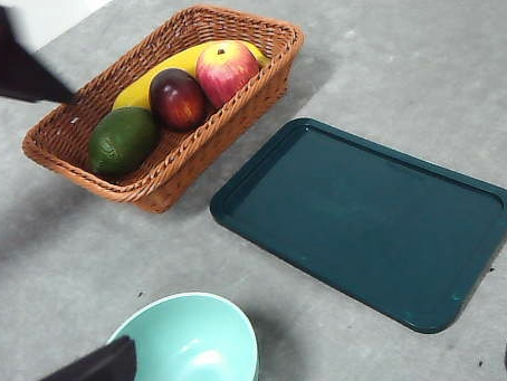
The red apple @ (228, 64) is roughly 0.062 m across.
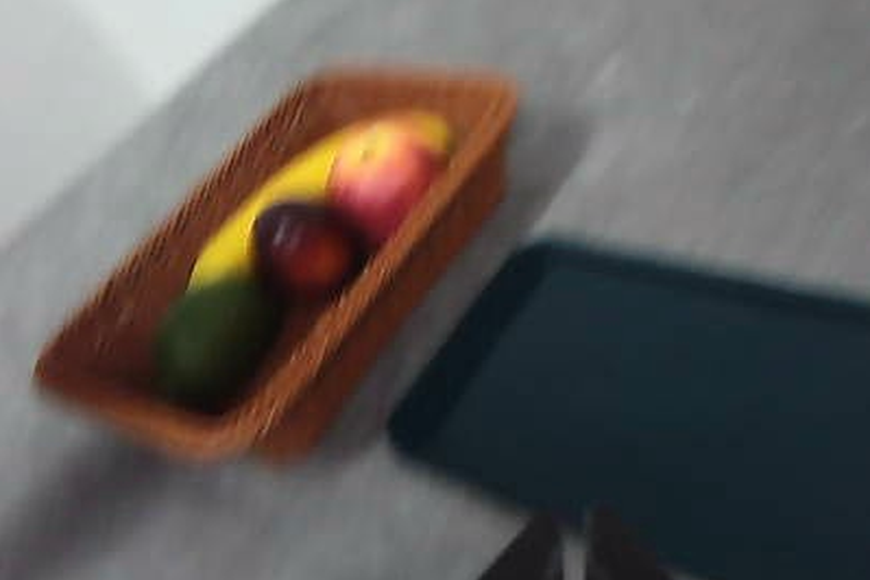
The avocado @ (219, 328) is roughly 0.056 m across.
